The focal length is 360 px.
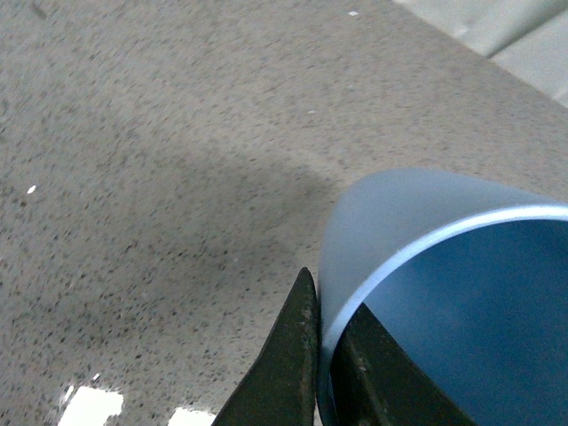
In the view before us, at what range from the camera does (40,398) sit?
0.173m

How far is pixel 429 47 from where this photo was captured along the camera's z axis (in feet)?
1.117

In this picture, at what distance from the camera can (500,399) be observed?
0.116 metres

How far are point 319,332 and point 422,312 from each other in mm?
85

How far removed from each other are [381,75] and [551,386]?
0.875 feet

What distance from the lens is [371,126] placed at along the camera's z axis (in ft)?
0.950

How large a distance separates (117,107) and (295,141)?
120 millimetres

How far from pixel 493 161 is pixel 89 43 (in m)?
0.346

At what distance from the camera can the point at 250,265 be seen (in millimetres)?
226

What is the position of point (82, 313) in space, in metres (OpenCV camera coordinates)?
(-0.107, 0.051, 0.187)

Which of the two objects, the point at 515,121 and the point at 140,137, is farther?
the point at 515,121

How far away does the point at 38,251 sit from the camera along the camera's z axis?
0.186 meters

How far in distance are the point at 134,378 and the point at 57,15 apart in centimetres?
22.6

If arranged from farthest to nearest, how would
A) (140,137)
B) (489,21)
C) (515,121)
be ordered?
(515,121), (489,21), (140,137)

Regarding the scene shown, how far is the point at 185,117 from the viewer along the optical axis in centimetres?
23.4

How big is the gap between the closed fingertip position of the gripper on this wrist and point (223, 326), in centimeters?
12.6

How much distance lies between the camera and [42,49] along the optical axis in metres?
0.214

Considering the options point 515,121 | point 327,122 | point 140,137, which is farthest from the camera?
point 515,121

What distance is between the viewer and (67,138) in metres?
0.205

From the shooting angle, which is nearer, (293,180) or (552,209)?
(552,209)

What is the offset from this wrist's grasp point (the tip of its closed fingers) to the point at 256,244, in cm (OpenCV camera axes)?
(-2.7, -0.5, 12.9)

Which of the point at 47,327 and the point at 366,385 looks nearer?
the point at 366,385

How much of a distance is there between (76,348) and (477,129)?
1.195 ft

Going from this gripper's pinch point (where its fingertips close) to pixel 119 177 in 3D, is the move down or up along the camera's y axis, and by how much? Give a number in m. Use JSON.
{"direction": "up", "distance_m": 0.046}

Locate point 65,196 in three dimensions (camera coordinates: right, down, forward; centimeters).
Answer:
(-12.3, -1.2, 19.7)

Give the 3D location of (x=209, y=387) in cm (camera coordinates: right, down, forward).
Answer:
(-4.2, 9.6, 20.1)

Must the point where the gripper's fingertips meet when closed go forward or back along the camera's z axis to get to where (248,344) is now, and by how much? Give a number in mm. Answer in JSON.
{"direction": "forward", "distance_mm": 112}
